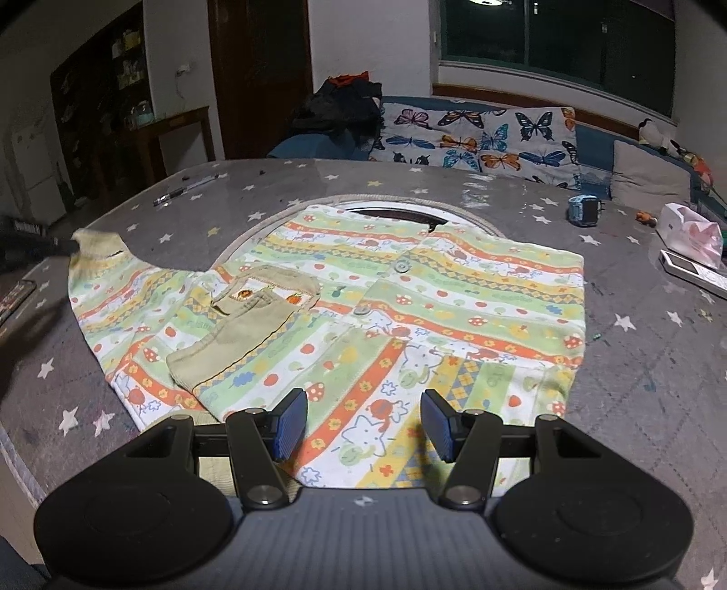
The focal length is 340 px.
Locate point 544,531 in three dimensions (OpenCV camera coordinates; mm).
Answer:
(28, 34, 39)

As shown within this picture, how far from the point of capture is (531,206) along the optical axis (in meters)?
0.432

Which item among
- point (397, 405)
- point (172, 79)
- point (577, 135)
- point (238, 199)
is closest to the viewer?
point (397, 405)

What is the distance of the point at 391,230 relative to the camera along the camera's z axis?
1.206 feet

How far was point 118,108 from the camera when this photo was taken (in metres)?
2.374

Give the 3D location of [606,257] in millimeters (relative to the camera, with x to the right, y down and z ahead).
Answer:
(292, -68, 325)

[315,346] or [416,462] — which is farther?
[315,346]

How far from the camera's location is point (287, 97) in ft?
6.696

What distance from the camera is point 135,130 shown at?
1.715 metres

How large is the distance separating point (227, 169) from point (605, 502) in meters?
0.781

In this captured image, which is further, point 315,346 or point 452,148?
point 452,148

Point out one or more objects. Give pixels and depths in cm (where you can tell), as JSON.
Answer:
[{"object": "butterfly-print cover", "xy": [482, 136], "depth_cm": 158.4}, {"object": "white remote control", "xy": [695, 272]}, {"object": "blue wristwatch", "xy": [586, 209], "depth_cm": 37.4}, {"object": "black pen", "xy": [184, 189], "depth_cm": 55.9}, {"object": "grey star-patterned worktop", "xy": [636, 363], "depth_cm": 20.1}]

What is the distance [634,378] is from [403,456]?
0.615 feet

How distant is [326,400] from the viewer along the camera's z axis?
0.182 m

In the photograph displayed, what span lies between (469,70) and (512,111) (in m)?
0.788

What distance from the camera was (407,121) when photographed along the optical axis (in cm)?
168.5

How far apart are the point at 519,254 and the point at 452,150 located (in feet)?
5.176

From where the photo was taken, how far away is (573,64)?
171.2 centimetres
